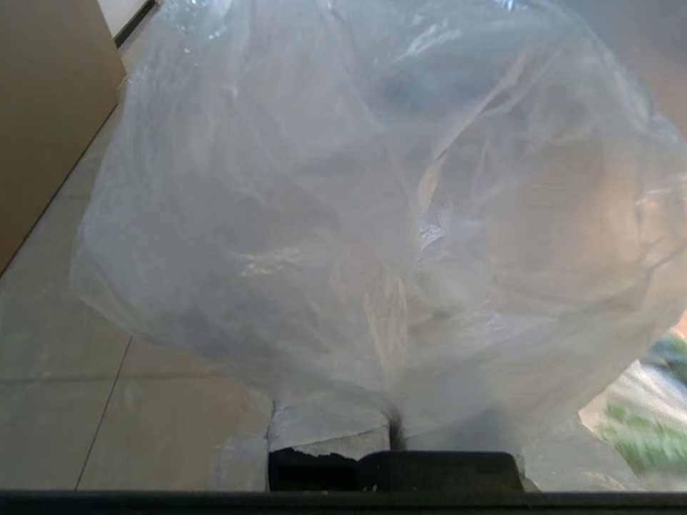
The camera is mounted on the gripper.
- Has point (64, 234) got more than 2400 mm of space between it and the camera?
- Nope.
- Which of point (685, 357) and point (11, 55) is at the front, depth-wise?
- Point (685, 357).
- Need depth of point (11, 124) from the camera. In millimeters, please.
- About 1129 mm.
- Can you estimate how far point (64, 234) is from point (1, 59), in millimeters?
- About 454 mm.
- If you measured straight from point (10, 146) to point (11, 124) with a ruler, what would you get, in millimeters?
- About 60 mm.
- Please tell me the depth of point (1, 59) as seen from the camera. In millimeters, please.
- About 1111 mm.
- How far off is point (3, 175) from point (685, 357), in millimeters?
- About 1411 mm.
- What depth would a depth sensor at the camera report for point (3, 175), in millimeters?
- About 1091 mm.
